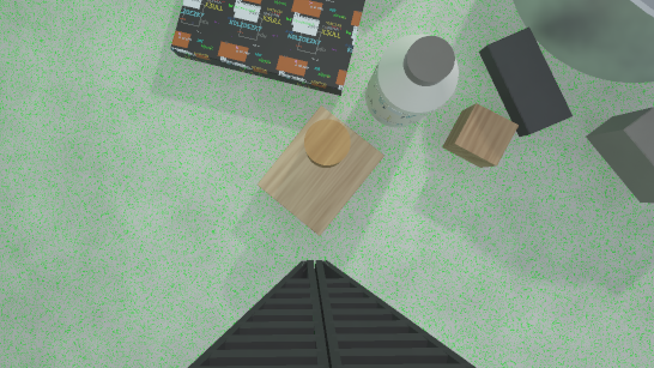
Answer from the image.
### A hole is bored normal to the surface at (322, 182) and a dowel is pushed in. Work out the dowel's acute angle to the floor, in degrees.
90 deg

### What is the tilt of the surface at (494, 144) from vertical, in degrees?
90 deg

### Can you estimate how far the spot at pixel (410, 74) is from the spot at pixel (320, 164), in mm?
92 mm

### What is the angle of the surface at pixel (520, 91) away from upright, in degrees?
90 deg

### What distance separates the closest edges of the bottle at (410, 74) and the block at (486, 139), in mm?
28 mm

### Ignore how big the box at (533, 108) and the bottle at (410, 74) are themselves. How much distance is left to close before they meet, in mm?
53 mm

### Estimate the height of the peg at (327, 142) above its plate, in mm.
50 mm

